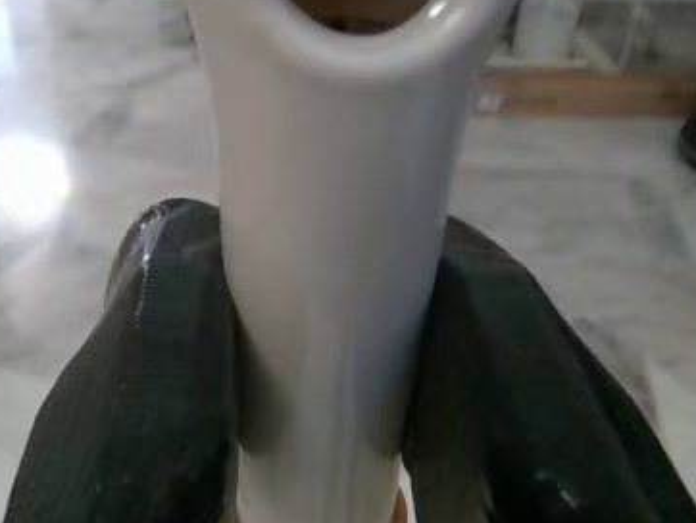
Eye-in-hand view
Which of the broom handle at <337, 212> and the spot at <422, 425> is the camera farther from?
the spot at <422, 425>
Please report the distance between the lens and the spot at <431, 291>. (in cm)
8.1 centimetres
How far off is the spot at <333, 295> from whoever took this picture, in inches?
2.8 inches
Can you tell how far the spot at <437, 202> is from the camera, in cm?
7.2 centimetres
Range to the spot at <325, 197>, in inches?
2.5 inches
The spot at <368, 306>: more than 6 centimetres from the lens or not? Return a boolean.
true
